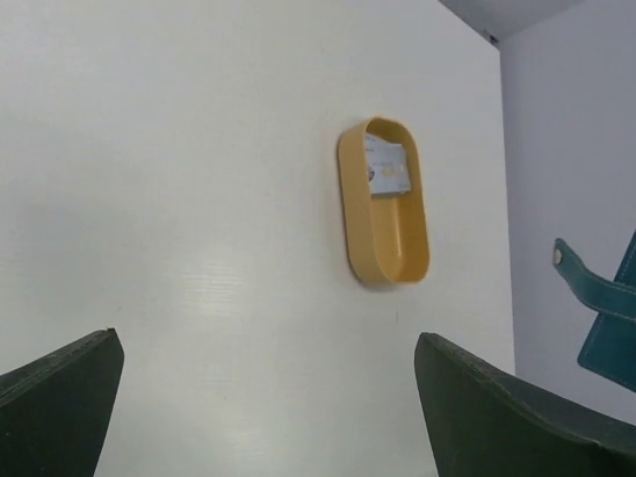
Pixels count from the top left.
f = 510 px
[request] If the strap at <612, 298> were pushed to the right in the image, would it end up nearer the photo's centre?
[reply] no
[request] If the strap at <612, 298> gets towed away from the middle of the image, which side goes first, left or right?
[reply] right
